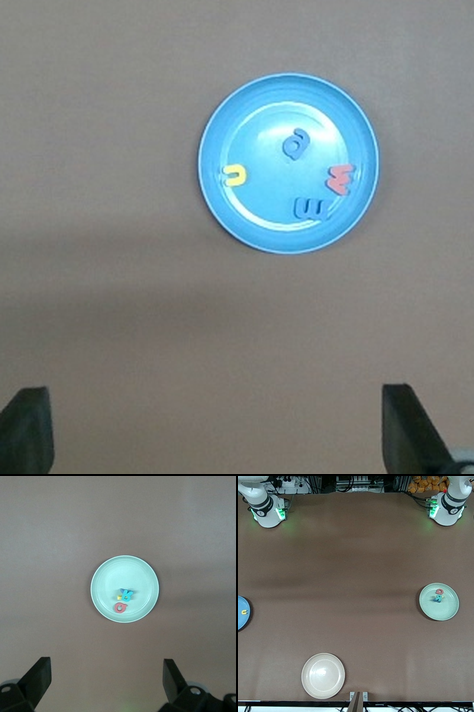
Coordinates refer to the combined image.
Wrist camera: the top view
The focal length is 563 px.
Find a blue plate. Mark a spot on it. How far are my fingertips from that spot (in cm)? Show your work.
Where the fingertips would meet: at (218, 393), depth ≈ 16.4 cm
Blue plate: at (267, 116), depth ≈ 62.6 cm
Forward = object depth − fingertip depth = 62.6 − 16.4 = 46.2 cm
Right of the fingertips ≈ 2.4 cm
Down from the fingertips ≈ -14.1 cm
Straight-line distance = √(forward² + right² + down²) = √(46.2² + 2.4² + (-14.1)²) = 48.4 cm
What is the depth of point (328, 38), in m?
0.63
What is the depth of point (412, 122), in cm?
63.4
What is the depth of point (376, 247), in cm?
64.4
